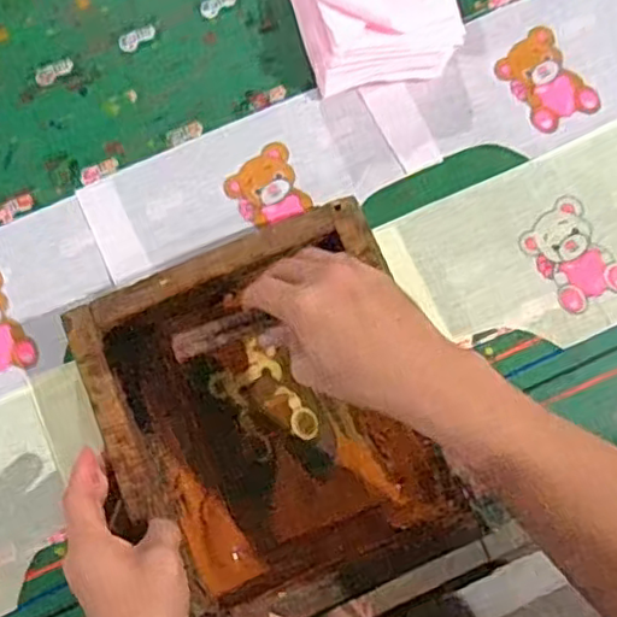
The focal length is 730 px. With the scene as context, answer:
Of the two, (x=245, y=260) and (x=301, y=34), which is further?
(x=301, y=34)

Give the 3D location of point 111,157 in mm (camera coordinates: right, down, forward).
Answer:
(-165, -125, 606)

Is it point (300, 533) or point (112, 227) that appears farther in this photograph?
point (112, 227)

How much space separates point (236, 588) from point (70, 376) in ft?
0.667

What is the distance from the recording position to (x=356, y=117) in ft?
2.063

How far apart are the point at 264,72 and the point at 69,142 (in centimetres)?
17.4

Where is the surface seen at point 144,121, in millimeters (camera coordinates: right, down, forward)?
(-140, -156, 616)

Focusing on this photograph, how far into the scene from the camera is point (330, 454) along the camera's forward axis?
0.552m

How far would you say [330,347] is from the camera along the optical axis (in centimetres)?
42.2

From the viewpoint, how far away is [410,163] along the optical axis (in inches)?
24.47

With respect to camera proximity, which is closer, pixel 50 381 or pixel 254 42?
pixel 50 381

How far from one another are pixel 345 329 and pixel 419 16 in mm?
316

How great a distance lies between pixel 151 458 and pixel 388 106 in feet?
1.137

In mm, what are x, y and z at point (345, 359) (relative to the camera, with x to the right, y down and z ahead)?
(19, 30, 420)

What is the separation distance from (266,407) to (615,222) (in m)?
0.315

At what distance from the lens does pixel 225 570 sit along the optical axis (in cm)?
51.2

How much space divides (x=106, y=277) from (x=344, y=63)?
25.3 centimetres

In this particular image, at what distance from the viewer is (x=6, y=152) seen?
1.972 ft

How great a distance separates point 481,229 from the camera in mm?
614

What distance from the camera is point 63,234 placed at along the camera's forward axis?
1.915 ft

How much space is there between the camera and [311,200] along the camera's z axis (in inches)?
23.96
